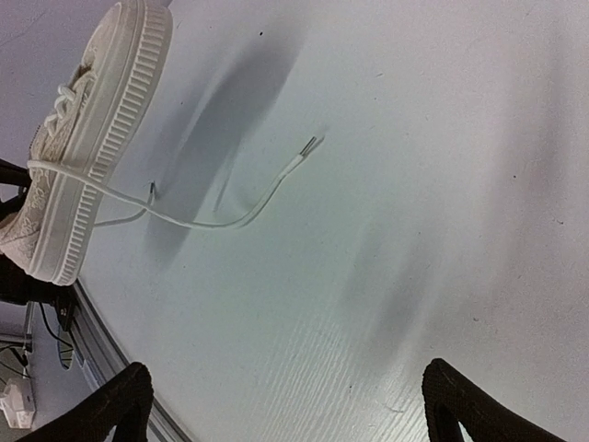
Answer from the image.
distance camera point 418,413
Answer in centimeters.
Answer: 15.9
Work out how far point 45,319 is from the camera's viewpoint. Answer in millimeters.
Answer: 531
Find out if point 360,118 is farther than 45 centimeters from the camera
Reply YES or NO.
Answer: NO.
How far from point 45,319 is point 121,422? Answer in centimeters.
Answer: 67.8
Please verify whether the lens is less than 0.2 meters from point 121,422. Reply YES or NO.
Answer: YES.
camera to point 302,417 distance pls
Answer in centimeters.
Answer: 20.0
